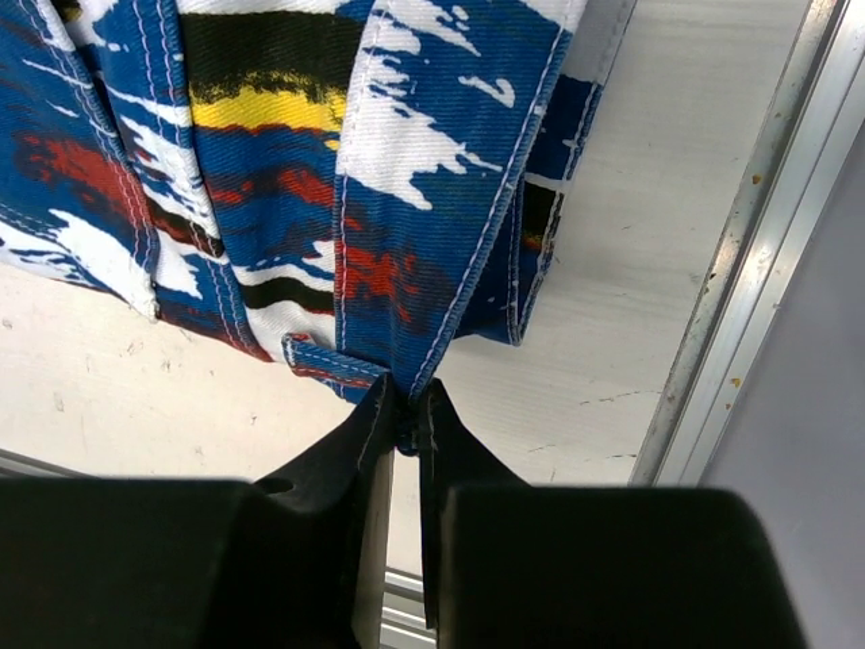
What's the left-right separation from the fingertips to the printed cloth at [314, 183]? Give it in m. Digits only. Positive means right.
-0.025
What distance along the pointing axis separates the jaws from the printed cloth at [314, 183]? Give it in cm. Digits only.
3.5
